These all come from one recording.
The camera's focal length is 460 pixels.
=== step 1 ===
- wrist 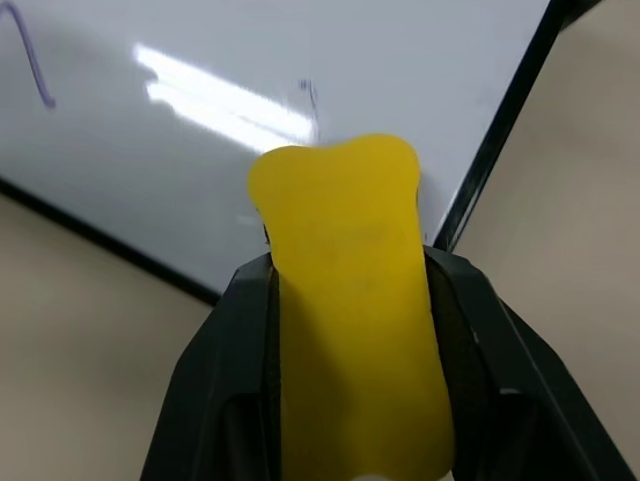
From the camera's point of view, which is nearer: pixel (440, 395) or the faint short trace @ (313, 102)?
pixel (440, 395)
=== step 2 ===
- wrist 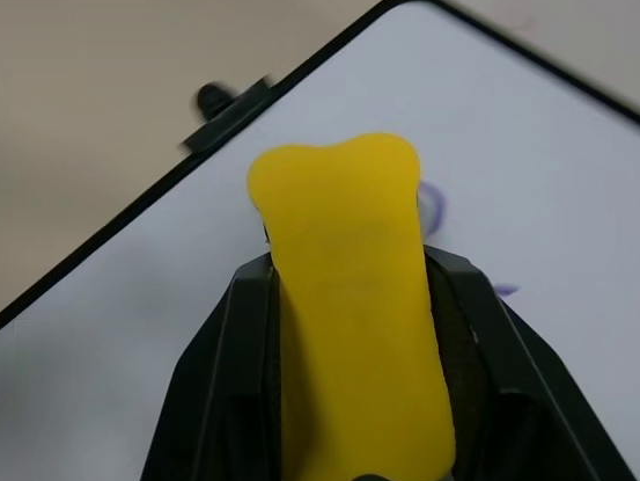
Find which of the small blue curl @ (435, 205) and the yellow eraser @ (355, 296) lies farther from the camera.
the small blue curl
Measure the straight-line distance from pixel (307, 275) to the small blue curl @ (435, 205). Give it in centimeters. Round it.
4 cm
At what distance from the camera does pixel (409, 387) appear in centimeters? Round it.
8 cm
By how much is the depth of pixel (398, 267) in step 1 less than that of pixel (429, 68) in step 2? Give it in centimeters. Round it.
4 cm
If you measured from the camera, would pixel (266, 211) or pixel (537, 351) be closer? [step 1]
pixel (537, 351)
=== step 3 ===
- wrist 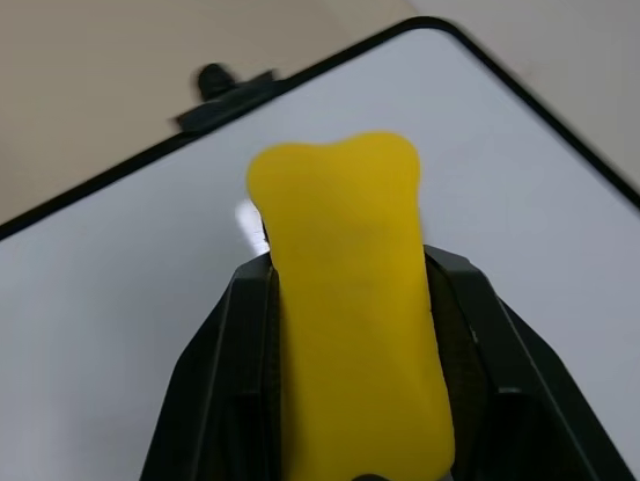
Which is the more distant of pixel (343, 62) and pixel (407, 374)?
pixel (343, 62)
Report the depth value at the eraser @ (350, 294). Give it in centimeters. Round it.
8 cm
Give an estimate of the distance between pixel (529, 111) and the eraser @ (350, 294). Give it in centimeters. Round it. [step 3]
9 cm
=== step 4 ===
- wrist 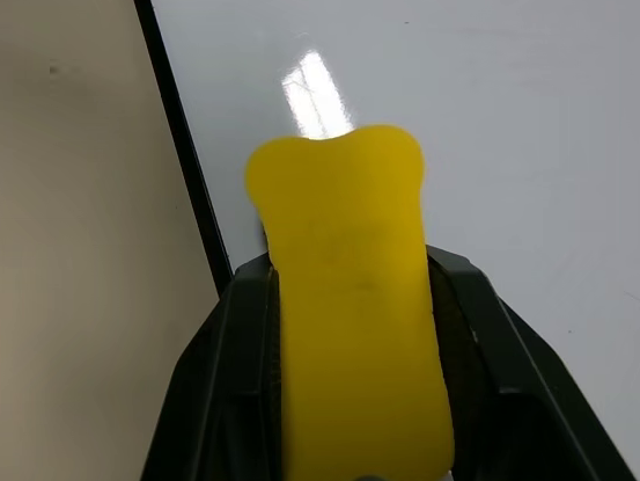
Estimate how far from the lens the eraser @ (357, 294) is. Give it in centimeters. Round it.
8 cm
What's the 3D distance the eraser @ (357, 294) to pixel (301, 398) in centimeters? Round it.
2 cm
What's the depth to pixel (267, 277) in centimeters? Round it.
8 cm
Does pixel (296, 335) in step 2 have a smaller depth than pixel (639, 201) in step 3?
yes
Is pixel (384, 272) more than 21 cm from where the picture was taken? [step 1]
no
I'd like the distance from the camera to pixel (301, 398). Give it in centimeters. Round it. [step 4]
7 cm
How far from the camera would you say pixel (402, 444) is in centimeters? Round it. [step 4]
7 cm
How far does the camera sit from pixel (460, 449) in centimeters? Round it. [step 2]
7 cm
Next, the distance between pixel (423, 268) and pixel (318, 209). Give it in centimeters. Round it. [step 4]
2 cm
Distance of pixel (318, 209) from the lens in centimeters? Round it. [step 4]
9 cm
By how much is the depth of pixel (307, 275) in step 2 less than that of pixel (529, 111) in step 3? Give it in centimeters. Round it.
5 cm
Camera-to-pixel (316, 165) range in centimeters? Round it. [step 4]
9 cm
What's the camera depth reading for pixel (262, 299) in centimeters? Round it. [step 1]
8 cm
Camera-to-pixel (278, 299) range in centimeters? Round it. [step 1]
9 cm
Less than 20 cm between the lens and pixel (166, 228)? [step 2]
yes
